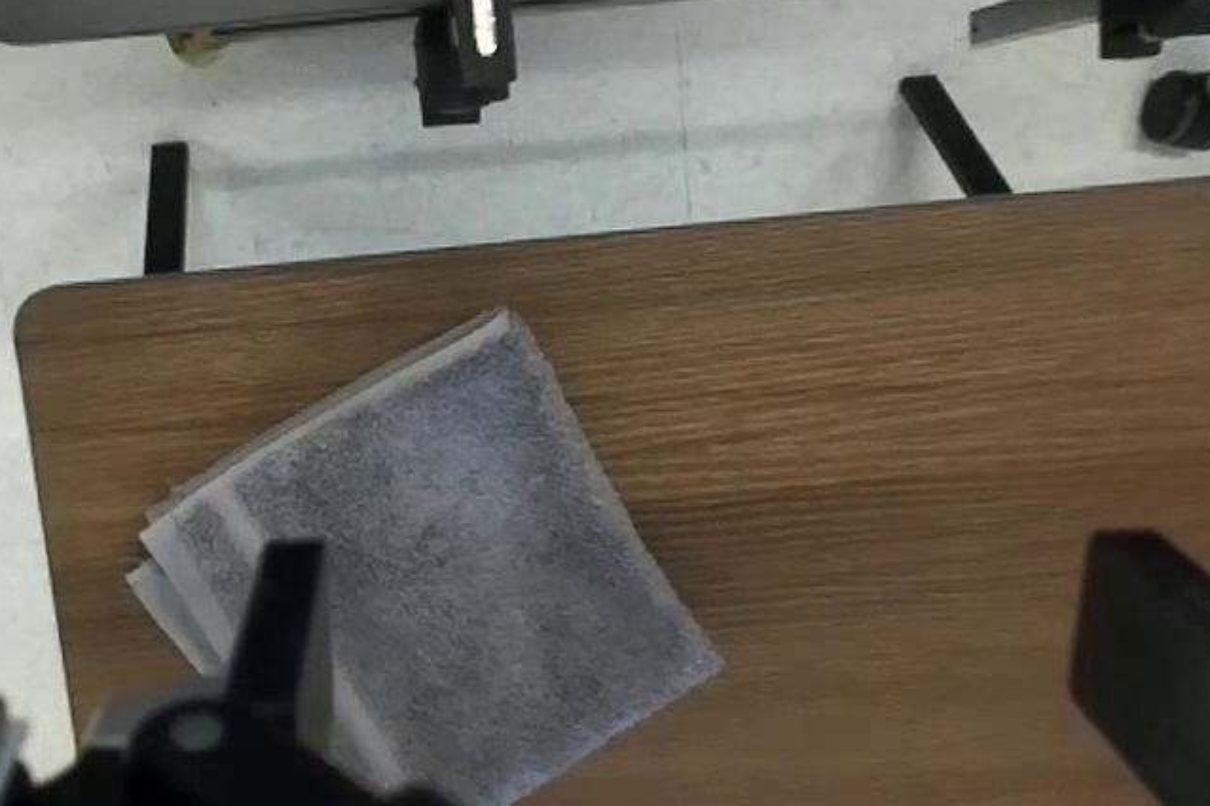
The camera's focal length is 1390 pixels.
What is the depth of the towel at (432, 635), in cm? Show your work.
Physical size ≈ 17.3 cm
Endpoints: (305, 413), (524, 794)
Size in the image = √((524 - 305)² + (794 - 413)²) = 439 px
Distance from the camera = focal length · physical size / size in the image = 1390 · 17.3 / 439 = 54.8 cm
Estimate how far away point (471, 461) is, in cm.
51.8
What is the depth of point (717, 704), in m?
0.57
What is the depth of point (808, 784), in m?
0.58
